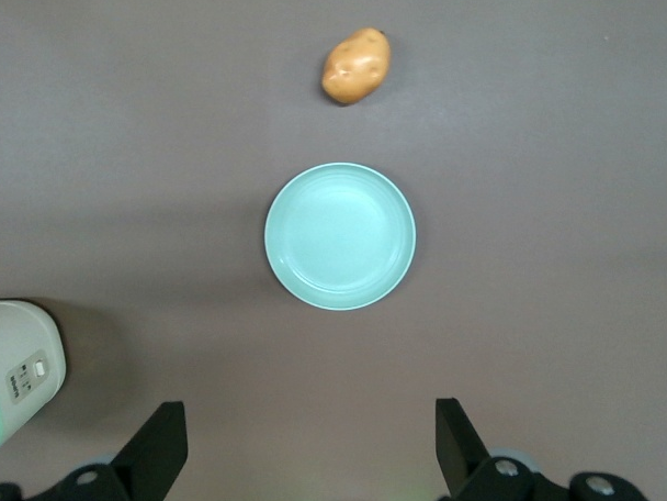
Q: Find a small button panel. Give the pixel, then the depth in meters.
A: x=27, y=378, 0.523 m
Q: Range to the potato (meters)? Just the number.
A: 0.485
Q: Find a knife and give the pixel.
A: not in view
